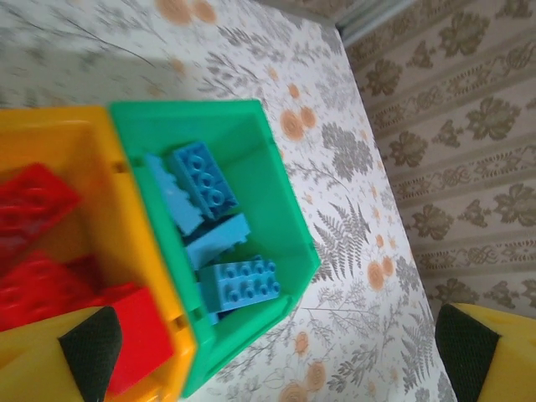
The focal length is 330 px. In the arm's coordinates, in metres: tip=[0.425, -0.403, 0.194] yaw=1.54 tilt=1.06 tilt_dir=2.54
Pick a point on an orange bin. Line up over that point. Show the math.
Orange bin: pixel (73, 140)
Going straight down, the gripper lands at: (143, 325)
Gap right in the image ≈ -0.045 m
Gap up in the image ≈ 0.092 m
Image right, in the arm's axes = (cos(yaw), sin(yaw)) = (cos(1.54), sin(1.54)) = (0.031, 1.000)
Image up, in the arm's axes = (-sin(yaw), cos(yaw)) = (-1.000, 0.031)
Move = gap right * image right + gap up * image up = -0.045 * (0.031, 1.000) + 0.092 * (-1.000, 0.031) = (-0.093, -0.042) m
Goal = tip + move = (0.425, -0.403) + (-0.093, -0.042) = (0.332, -0.445) m
Length of the move = sqrt((-0.093)^2 + (-0.042)^2) = 0.102 m
Already lined up (within 0.02 m)? 0.102 >= 0.02, so no
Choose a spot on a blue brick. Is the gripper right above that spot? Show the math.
Blue brick: pixel (233, 285)
Going straight down, the gripper lands at: (143, 325)
Gap right in the image ≈ 0.072 m
Gap up in the image ≈ 0.027 m
Image right, in the arm's axes = (cos(yaw), sin(yaw)) = (cos(1.54), sin(1.54)) = (0.031, 1.000)
Image up, in the arm's axes = (-sin(yaw), cos(yaw)) = (-1.000, 0.031)
Move = gap right * image right + gap up * image up = 0.072 * (0.031, 1.000) + 0.027 * (-1.000, 0.031) = (-0.025, 0.073) m
Goal = tip + move = (0.425, -0.403) + (-0.025, 0.073) = (0.400, -0.330) m
Length of the move = sqrt((-0.025)^2 + 0.073^2) = 0.077 m
Lined up (within 0.02 m)? 0.077 >= 0.02, so no
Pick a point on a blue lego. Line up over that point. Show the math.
Blue lego: pixel (194, 167)
Going straight down, the gripper lands at: (143, 325)
Gap right in the image ≈ 0.050 m
Gap up in the image ≈ 0.124 m
Image right, in the arm's axes = (cos(yaw), sin(yaw)) = (cos(1.54), sin(1.54)) = (0.031, 1.000)
Image up, in the arm's axes = (-sin(yaw), cos(yaw)) = (-1.000, 0.031)
Move = gap right * image right + gap up * image up = 0.050 * (0.031, 1.000) + 0.124 * (-1.000, 0.031) = (-0.122, 0.054) m
Goal = tip + move = (0.425, -0.403) + (-0.122, 0.054) = (0.303, -0.349) m
Length of the move = sqrt((-0.122)^2 + 0.054^2) = 0.133 m
Already lined up (within 0.02 m)? 0.133 >= 0.02, so no
